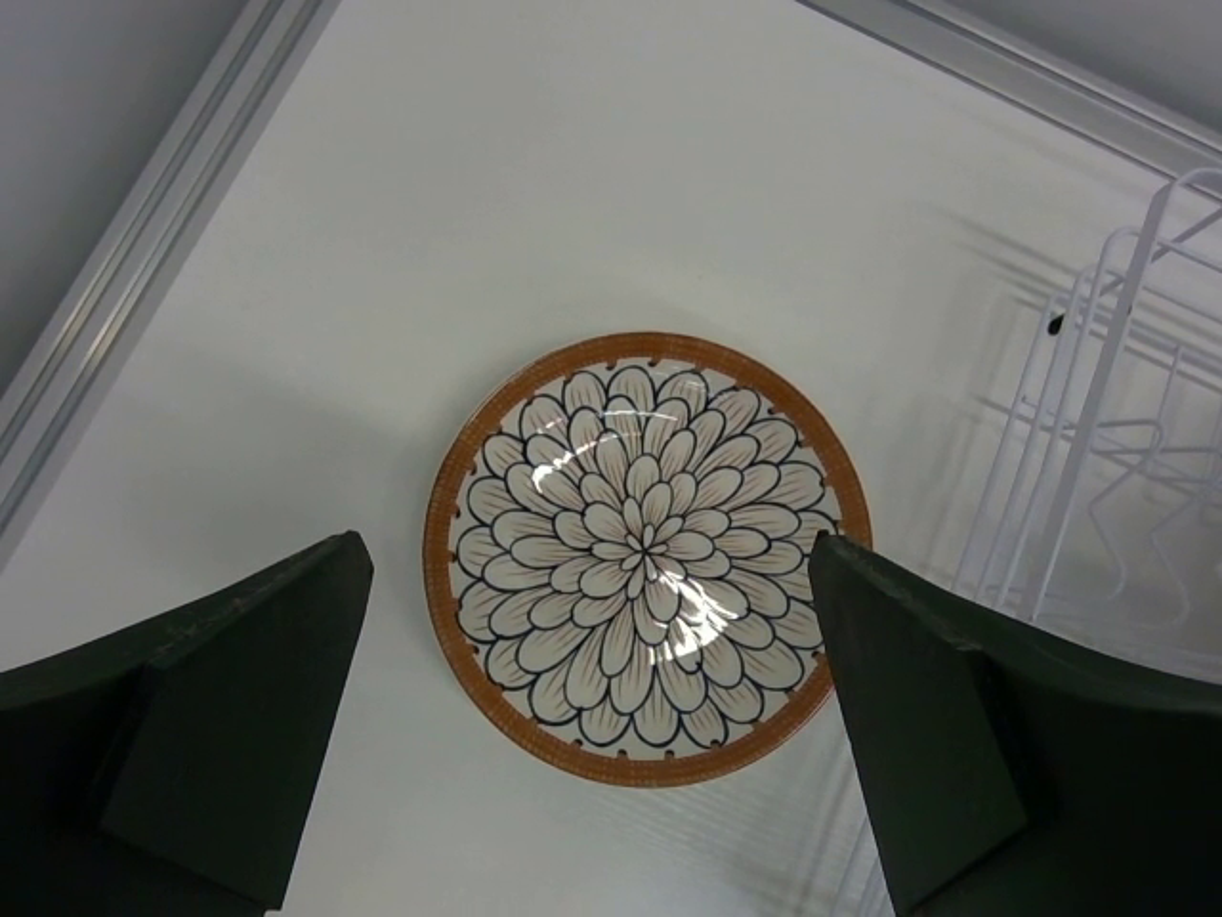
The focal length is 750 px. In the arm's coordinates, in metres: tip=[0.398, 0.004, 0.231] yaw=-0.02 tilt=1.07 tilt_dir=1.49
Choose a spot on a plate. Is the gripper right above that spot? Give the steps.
Plate: pixel (631, 507)
Going straight down, the gripper lands at: (556, 586)
Offset right in the image: about 0.035 m
Offset up in the image: about 0.037 m
Image right, in the arm's axes = (cos(yaw), sin(yaw)) = (cos(-0.02), sin(-0.02)) = (1.000, -0.020)
Image up, in the arm's axes = (-sin(yaw), cos(yaw)) = (0.020, 1.000)
Move = offset right * image right + offset up * image up = 0.035 * (1.000, -0.020) + 0.037 * (0.020, 1.000) = (0.036, 0.036) m
Target = tip + move = (0.398, 0.004) + (0.036, 0.036) = (0.434, 0.040) m
Distance to move = sqrt(0.036^2 + 0.036^2) = 0.051 m
Lined up (within 0.02 m)? 0.051 >= 0.02, so no
